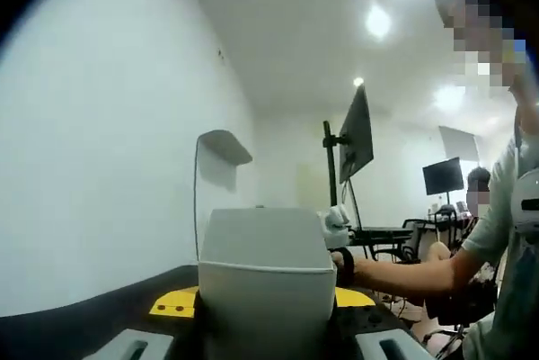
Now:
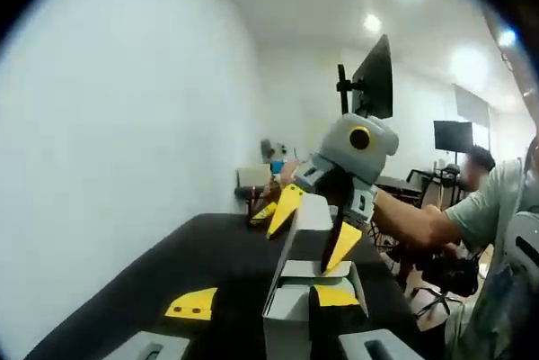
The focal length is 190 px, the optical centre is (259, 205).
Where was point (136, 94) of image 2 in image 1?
[138, 136]
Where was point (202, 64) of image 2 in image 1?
[200, 122]
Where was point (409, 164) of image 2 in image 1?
[402, 215]
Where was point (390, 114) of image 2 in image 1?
[371, 158]
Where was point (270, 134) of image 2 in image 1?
[265, 200]
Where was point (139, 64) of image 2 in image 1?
[144, 109]
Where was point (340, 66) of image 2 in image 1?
[325, 122]
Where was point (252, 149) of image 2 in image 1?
hidden
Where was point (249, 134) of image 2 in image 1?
[244, 199]
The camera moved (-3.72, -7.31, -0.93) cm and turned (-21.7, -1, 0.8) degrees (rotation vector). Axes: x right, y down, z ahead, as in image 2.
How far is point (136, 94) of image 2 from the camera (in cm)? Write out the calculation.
Same point in image 1: (138, 136)
Lens distortion: too large to triangulate
Depth ≈ 42.5 cm
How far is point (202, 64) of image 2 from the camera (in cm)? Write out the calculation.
Same point in image 1: (200, 122)
Lens distortion: too large to triangulate
Depth ≈ 76.7 cm
